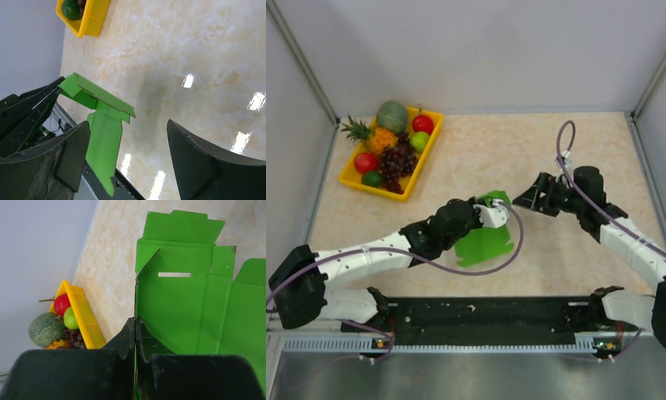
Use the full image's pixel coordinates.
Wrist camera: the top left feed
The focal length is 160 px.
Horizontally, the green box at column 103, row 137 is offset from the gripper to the left.
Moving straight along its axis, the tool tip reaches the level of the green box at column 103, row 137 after 4.7 centimeters.
